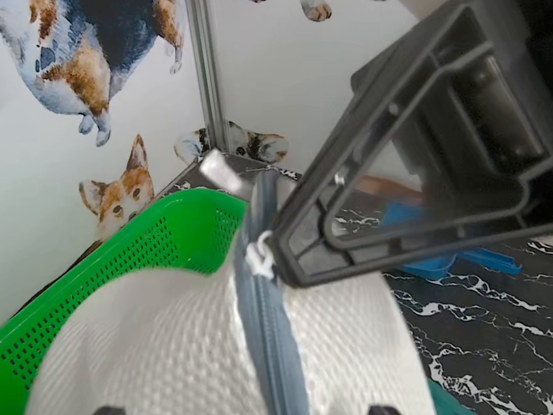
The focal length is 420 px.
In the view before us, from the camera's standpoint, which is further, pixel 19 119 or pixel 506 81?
pixel 19 119

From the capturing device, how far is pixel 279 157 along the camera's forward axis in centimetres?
86.4

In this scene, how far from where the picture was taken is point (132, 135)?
0.697 metres

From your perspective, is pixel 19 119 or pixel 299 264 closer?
pixel 299 264

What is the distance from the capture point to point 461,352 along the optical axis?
20.21 inches

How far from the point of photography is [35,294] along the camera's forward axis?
611mm

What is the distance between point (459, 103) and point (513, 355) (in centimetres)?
47.5

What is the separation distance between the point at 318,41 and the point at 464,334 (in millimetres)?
454

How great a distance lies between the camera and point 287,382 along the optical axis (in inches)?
4.21

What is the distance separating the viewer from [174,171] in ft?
2.668

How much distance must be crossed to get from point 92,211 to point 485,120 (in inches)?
25.37

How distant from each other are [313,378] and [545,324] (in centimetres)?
53.2

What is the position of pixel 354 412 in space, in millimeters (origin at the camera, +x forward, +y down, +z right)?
(114, 49, 20)

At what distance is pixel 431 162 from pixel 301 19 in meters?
0.604

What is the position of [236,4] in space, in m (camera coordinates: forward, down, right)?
(0.714, -0.327, -0.072)

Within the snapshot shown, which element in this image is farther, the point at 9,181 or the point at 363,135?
the point at 9,181

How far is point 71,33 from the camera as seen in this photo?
553 millimetres

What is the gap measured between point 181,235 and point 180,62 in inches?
12.63

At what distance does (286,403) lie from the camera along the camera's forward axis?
0.346 feet

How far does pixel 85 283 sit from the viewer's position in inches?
19.58

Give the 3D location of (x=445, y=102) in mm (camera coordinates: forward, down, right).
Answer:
(127, -29, 49)
